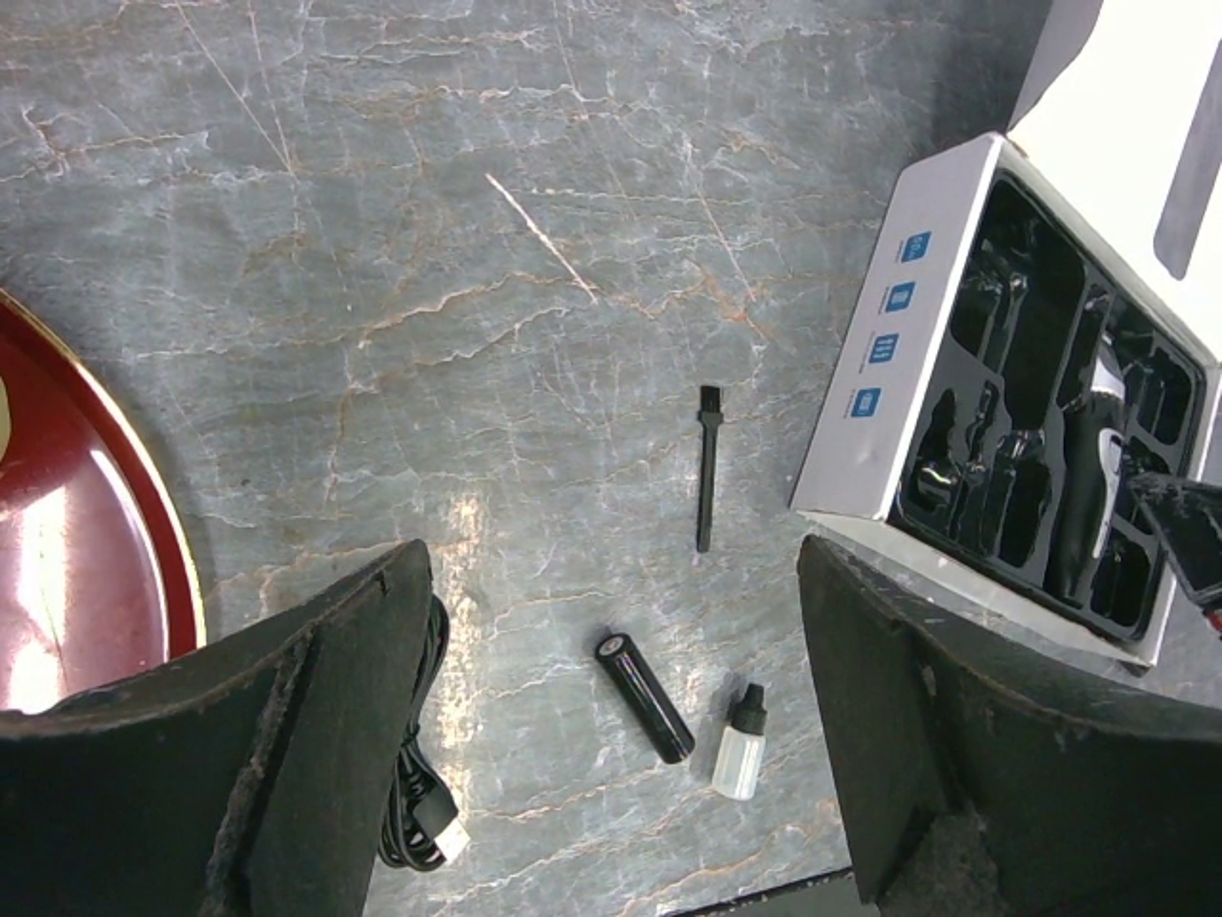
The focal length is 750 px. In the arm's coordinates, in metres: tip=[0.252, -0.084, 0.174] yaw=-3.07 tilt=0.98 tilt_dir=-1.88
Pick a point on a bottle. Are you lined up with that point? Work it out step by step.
Bottle: at (739, 755)
Going straight down, the gripper lands at: (416, 509)
Error right in the image: about 0.152 m
Error up in the image: about -0.125 m
Image right, in the arm's axes = (cos(yaw), sin(yaw)) = (cos(-3.07), sin(-3.07)) = (-0.997, -0.072)
Image up, in the arm's axes = (-sin(yaw), cos(yaw)) = (0.072, -0.997)
Move = error right * image right + error up * image up = 0.152 * (-0.997, -0.072) + (-0.125) * (0.072, -0.997) = (-0.161, 0.114) m
Target = tip + move = (0.252, -0.084) + (-0.161, 0.114) = (0.091, 0.030) m
Length of the move = sqrt((-0.161)^2 + 0.114^2) = 0.197 m
Lined up (within 0.02 m)? 0.197 >= 0.02, so no
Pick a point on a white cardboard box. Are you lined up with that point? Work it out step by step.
White cardboard box: at (1114, 138)
Going straight down, the gripper lands at: (416, 509)
Error right in the image: about 0.364 m
Error up in the image: about 0.194 m
Image right, in the arm's axes = (cos(yaw), sin(yaw)) = (cos(-3.07), sin(-3.07)) = (-0.997, -0.072)
Image up, in the arm's axes = (-sin(yaw), cos(yaw)) = (0.072, -0.997)
Move = error right * image right + error up * image up = 0.364 * (-0.997, -0.072) + 0.194 * (0.072, -0.997) = (-0.349, -0.220) m
Target = tip + move = (0.252, -0.084) + (-0.349, -0.220) = (-0.097, -0.304) m
Length of the move = sqrt((-0.349)^2 + (-0.220)^2) = 0.413 m
Lined up (within 0.02 m)? 0.413 >= 0.02, so no
